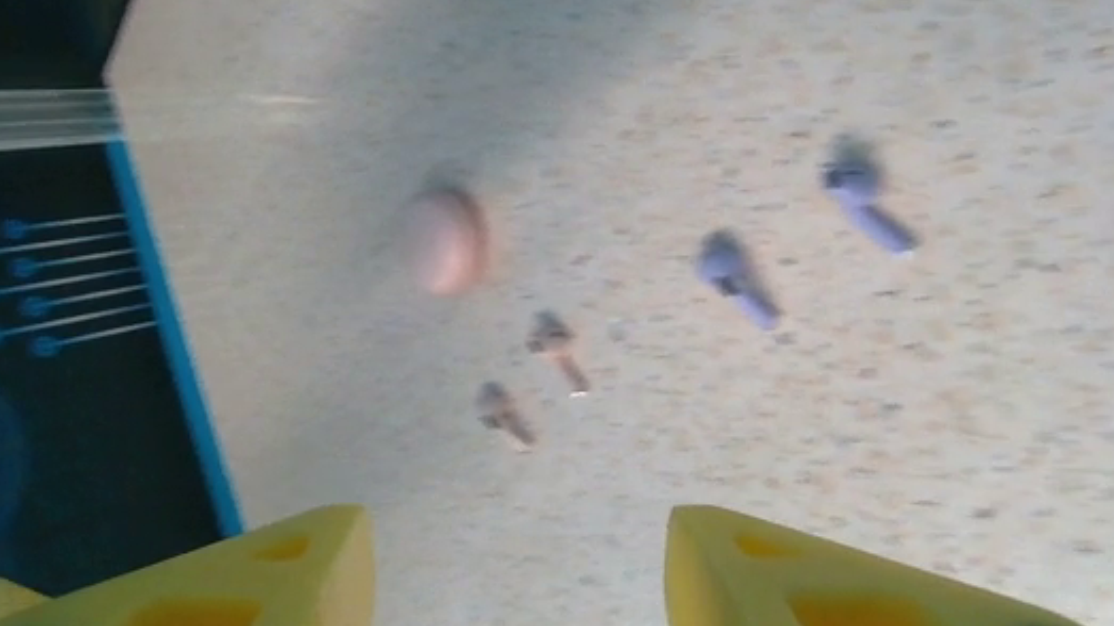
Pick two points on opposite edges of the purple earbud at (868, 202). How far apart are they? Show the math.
True size ≈ 3.3 cm
Edges: (838, 164), (909, 253)
Size in pixels = sqrt((909 - 838)^2 + (253 - 164)^2) = 114 px
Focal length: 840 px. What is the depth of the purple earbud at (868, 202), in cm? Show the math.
Distance = focal length * true size / size in pixels = 840 * 3.3 / 114 = 24.3 cm
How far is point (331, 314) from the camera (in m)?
0.50
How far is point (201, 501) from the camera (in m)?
0.72
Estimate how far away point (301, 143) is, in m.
0.50
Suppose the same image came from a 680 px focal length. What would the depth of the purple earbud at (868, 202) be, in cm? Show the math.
Distance = focal length * true size / size in pixels = 680 * 3.3 / 114 = 19.7 cm
